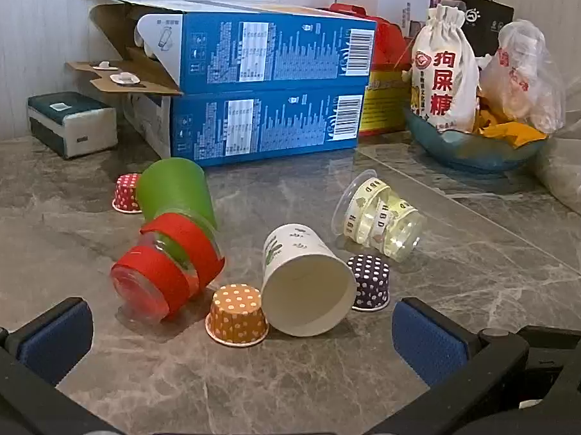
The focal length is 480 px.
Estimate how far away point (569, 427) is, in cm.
5.4
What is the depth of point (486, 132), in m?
0.595
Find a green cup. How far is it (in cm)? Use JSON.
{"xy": [171, 185], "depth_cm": 43.9}
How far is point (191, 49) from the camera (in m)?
0.546
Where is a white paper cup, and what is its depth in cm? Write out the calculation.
Location: (306, 286)
Opposite edges: (263, 279), (355, 282)
Span in pixels = √((355 − 263)² + (282 − 279)²) = 92 px
Real span ≈ 6.8 cm
Distance = focal length × real span / span in pixels = 480 × 6.8 / 92 = 35.5 cm
